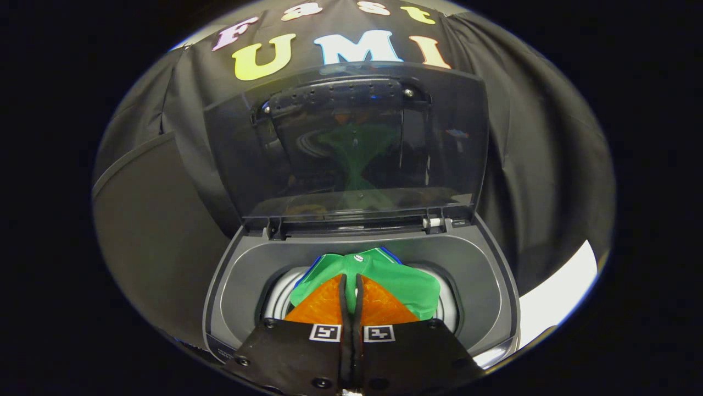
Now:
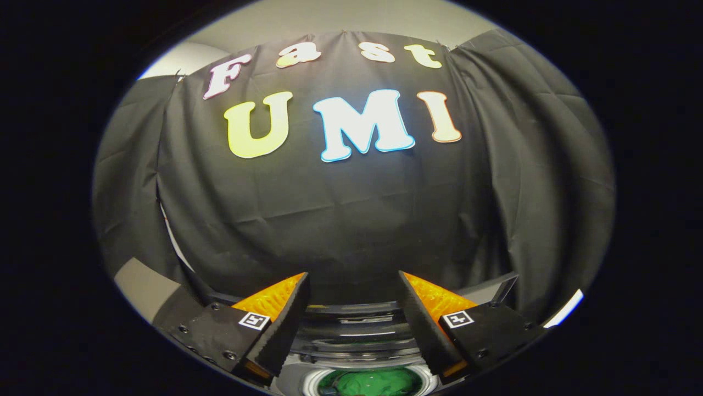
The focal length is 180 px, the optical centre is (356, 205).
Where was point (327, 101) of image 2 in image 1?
[327, 37]
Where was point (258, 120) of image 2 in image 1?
[264, 54]
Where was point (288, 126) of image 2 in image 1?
[290, 55]
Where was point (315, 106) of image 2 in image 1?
[316, 41]
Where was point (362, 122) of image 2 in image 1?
[357, 49]
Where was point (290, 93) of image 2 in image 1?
[293, 34]
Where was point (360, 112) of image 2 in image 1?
[356, 43]
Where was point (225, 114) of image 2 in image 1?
[233, 55]
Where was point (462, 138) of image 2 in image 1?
[452, 69]
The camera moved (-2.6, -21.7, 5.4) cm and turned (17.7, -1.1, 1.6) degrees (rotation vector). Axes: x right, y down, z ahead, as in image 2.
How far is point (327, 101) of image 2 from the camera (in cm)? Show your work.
Match in image 1: (327, 37)
Lens distortion: too large to triangulate
Estimated depth ~ 60.4 cm
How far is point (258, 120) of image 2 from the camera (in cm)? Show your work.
Match in image 1: (264, 54)
Lens distortion: too large to triangulate
Estimated depth ~ 59.8 cm
